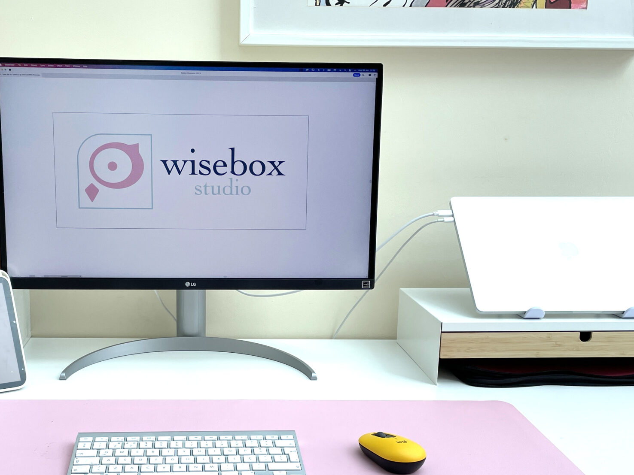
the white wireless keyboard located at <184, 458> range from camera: 95.0 centimeters
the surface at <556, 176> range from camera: 149.8 centimeters
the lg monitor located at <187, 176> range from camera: 126.0 centimeters
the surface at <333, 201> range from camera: 127.3 centimeters
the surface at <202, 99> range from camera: 123.9 centimeters
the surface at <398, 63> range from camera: 144.1 centimeters
